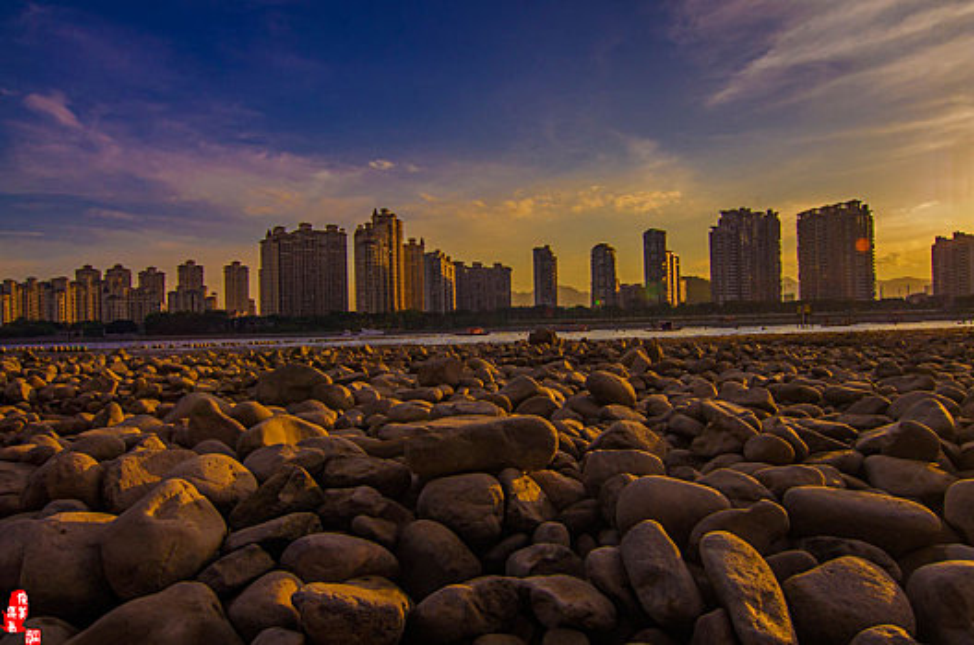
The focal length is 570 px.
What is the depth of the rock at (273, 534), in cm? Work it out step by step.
Opposite edges: (225, 548), (319, 519)
Real size ≈ 36.8 cm
Apparent size = √((319 − 225)² + (548 − 519)²) = 98 px
Distance from the camera = focal length × real size ÷ apparent size = 570 × 36.8 ÷ 98 = 214.0 cm
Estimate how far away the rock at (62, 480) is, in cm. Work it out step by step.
Opposite edges: (28, 480), (101, 480)
Real size ≈ 33.7 cm
Apparent size = 101 − 28 = 73 px
Distance from the camera = focal length × real size ÷ apparent size = 570 × 33.7 ÷ 73 = 263.1 cm
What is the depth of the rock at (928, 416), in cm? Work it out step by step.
Opposite edges: (905, 410), (956, 433)
Real size ≈ 32.5 cm
Apparent size = √((956 − 905)² + (433 − 410)²) = 56 px
Distance from the camera = focal length × real size ÷ apparent size = 570 × 32.5 ÷ 56 = 330.8 cm
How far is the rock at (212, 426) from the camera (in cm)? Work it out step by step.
Opposite edges: (187, 429), (245, 429)
Real size ≈ 35.7 cm
Apparent size = 245 − 187 = 58 px
Distance from the camera = focal length × real size ÷ apparent size = 570 × 35.7 ÷ 58 = 350.8 cm
